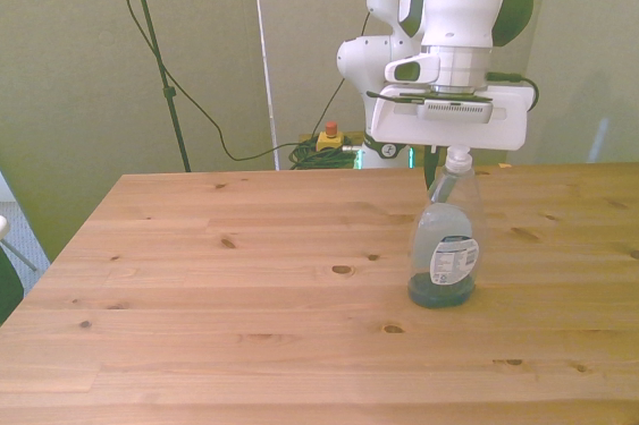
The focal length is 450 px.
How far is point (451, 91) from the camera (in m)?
0.551
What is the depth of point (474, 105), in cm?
56.6
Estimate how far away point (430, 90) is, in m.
0.567
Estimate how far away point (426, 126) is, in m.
0.582
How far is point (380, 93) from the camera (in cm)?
57.2
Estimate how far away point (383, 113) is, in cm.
58.4
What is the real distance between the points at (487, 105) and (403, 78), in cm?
11.3
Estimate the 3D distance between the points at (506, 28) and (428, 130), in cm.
17.9
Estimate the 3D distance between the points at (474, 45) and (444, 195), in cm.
20.0
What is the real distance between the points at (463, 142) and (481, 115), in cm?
4.0
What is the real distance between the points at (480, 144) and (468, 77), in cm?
9.4
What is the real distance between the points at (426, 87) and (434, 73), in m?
0.030
